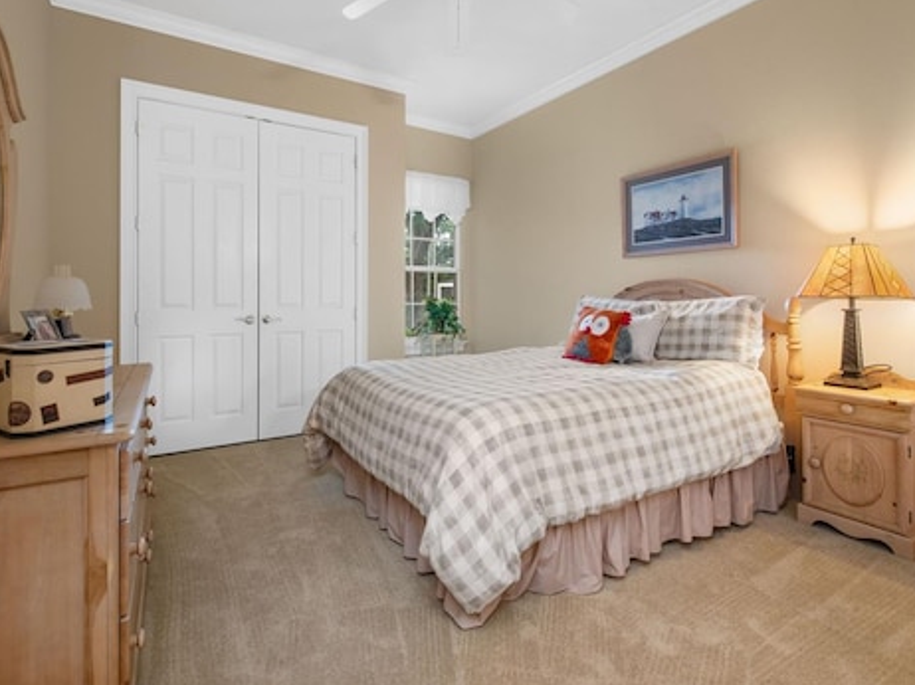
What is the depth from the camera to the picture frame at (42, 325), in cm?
172.9
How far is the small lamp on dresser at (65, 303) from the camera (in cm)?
222.9
